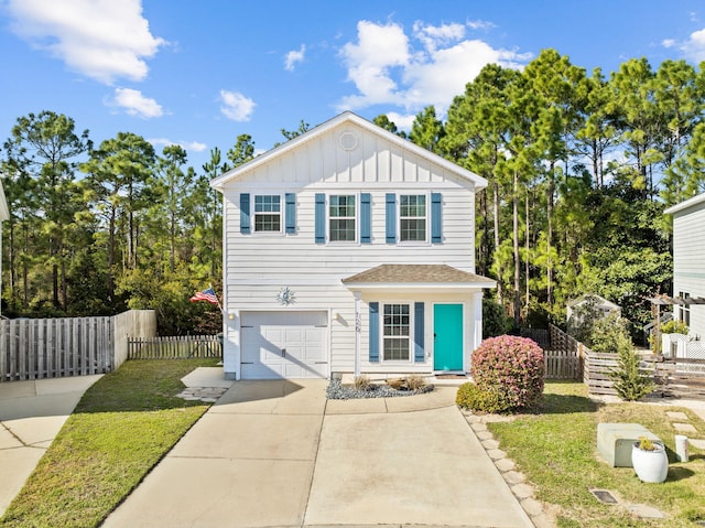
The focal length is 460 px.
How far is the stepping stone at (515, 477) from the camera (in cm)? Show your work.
Endpoints: (503, 477), (524, 475)
Actual size ≈ 33.7 cm
Size in pixels = √((524 - 503)² + (477 - 475)²) = 21 px
Distance = focal length · actual size / size in pixels = 460 · 33.7 / 21 = 738.2 cm
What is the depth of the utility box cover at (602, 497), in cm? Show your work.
Endpoints: (590, 493), (617, 500)
Actual size ≈ 38.9 cm
Size in pixels = √((617 - 590)² + (500 - 493)²) = 28 px
Distance = focal length · actual size / size in pixels = 460 · 38.9 / 28 = 639.1 cm
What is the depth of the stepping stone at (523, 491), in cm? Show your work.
Endpoints: (511, 490), (532, 490)
Actual size ≈ 31.6 cm
Size in pixels = 532 - 511 = 21 px
Distance = focal length · actual size / size in pixels = 460 · 31.6 / 21 = 692.2 cm
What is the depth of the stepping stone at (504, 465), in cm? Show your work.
Endpoints: (495, 464), (515, 464)
Actual size ≈ 34.4 cm
Size in pixels = 515 - 495 = 20 px
Distance = focal length · actual size / size in pixels = 460 · 34.4 / 20 = 791.2 cm
